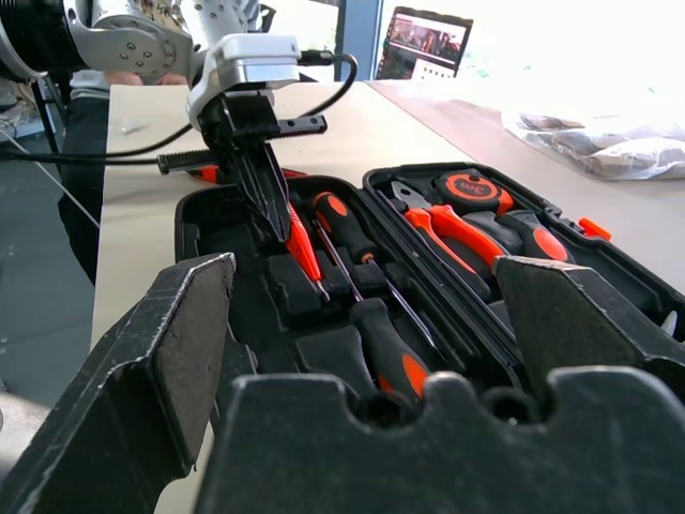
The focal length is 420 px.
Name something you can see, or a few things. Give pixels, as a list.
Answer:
- utility knife (210, 174)

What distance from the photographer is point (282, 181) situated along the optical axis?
0.975 ft

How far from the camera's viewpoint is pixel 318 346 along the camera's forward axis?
21.4cm

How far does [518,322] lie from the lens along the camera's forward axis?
9.2 centimetres

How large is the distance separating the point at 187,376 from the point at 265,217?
216mm

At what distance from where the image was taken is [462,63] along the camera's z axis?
0.932 metres

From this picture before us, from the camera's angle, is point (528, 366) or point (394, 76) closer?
point (528, 366)

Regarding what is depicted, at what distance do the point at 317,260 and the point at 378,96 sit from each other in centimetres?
47.7

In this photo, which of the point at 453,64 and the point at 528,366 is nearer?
the point at 528,366

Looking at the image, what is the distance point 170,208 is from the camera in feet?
1.114

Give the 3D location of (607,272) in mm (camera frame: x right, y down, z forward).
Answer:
(188, 14, 286)

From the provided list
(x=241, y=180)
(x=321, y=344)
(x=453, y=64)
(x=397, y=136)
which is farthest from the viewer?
(x=453, y=64)

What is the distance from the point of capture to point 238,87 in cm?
25.7

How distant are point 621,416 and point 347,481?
31 millimetres

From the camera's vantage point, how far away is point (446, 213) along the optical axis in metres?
0.322

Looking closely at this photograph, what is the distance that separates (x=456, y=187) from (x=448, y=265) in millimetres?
117

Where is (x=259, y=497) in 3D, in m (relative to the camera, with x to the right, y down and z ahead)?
(-0.007, 0.023, 0.039)

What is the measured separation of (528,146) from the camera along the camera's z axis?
54.8 cm
